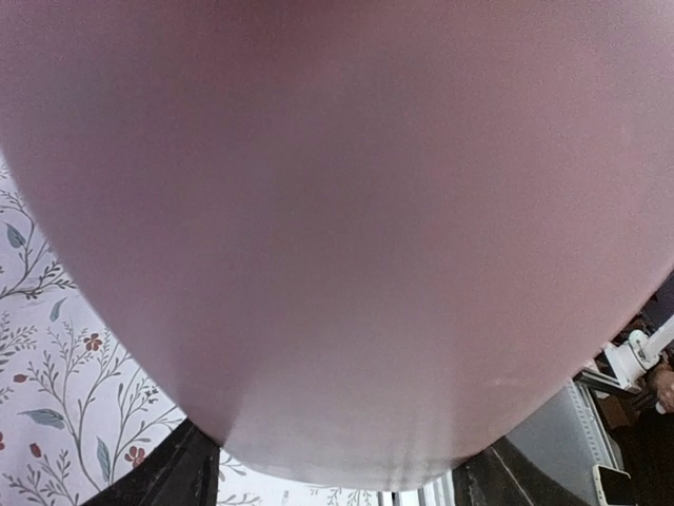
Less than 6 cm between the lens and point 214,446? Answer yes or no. no
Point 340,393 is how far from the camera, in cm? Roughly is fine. about 6 cm
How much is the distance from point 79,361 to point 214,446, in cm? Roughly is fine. about 18 cm
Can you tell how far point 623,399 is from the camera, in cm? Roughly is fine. about 69 cm
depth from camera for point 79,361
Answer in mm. about 196 mm
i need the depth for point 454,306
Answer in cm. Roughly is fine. about 5 cm
